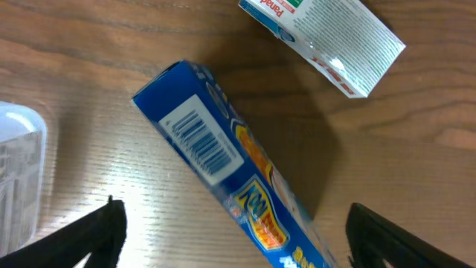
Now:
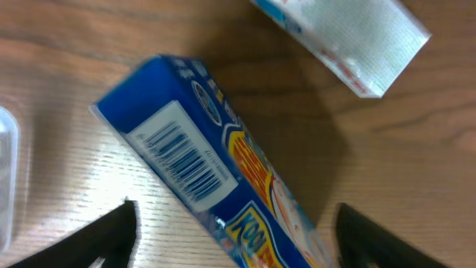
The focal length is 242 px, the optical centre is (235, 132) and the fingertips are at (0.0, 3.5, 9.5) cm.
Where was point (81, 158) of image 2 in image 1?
[100, 155]
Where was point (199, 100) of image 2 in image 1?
[212, 97]
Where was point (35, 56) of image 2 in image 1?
[63, 66]
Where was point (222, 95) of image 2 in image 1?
[226, 98]
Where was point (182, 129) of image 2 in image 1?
[200, 116]
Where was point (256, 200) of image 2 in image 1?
[258, 174]
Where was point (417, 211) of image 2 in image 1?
[407, 203]
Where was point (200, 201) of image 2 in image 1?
[214, 174]
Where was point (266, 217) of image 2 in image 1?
[267, 188]
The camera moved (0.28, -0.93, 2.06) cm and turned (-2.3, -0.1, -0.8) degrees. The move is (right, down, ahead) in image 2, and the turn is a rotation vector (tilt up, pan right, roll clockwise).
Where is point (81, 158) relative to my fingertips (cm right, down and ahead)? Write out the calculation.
Same point in image 1: (100, 155)
Lens distortion: small
Corrected for the turn = (100, 155) rotated by (2.3, 0.1, 0.8) degrees = (101, 143)
Disparity in x = 101 - 81 = 20 px
Pixels from centre = 101 - 235 = -134 px
Depth = (focal length * move right - pixels from centre * move ahead) / disparity = (242 * 0.28 - (-134) * 2.06) / 20 = (67.76 - (-276.04)) / 20 = 343.8 / 20 = 17.2 cm
Right of the camera: about -11.1 cm
Down from the camera: about 1.8 cm
From the fingertips = (right, down, depth) - fingertips = (-11.1, 1.8, 17.2) - (0.0, 3.5, 9.5) = (-11.1, -1.7, 7.7) cm
Would closing now pinch that exact spot? no
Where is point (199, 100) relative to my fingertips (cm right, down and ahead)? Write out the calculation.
Same point in image 1: (212, 97)
Lens distortion: small
Corrected for the turn = (212, 97) rotated by (2.3, 0.1, 0.8) degrees = (213, 87)
Disparity in x = 213 - 199 = 14 px
Pixels from centre = 213 - 235 = -22 px
Depth = (focal length * move right - pixels from centre * move ahead) / disparity = (242 * 0.28 - (-22) * 2.06) / 14 = (67.76 - (-45.32)) / 14 = 113.08 / 14 = 8.1 cm
Right of the camera = (x - centre x) * depth / focal length = (199 - 235) * 8.1 / 242 = -1.2 cm
Down from the camera = (y - centre y) * depth / focal length = (100 - 132) * 8.1 / 242 = -1.1 cm
From the fingertips = (right, down, depth) - fingertips = (-1.2, -1.1, 8.1) - (0.0, 3.5, 9.5) = (-1.2, -4.6, -1.4) cm
Would closing now pinch that exact spot? no
